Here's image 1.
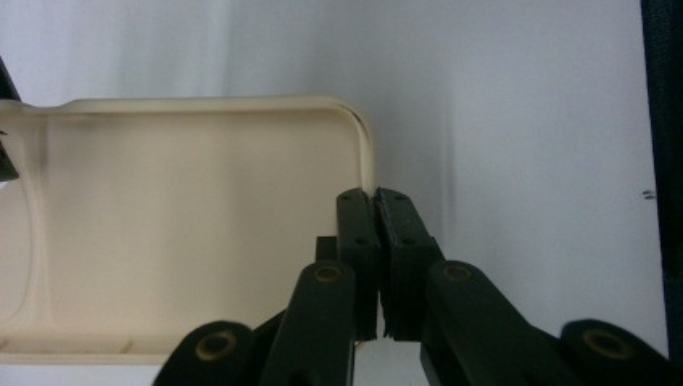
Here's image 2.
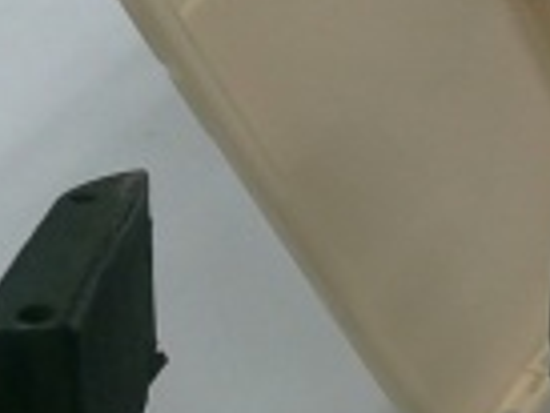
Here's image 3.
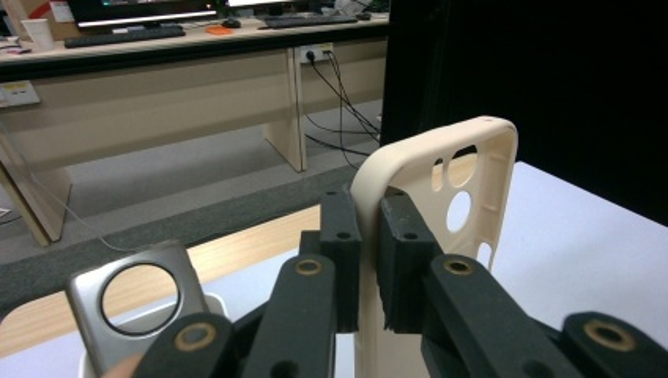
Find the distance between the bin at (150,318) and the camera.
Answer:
Approx. 10.2in.
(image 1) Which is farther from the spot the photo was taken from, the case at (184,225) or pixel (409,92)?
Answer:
Pixel (409,92).
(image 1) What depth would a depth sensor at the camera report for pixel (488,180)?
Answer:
Approx. 5.2in.
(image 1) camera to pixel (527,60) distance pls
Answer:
Approx. 5.2in.
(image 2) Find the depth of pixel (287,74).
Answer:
Approx. 6.0in.
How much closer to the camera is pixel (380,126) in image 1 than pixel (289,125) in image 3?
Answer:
67.0in.
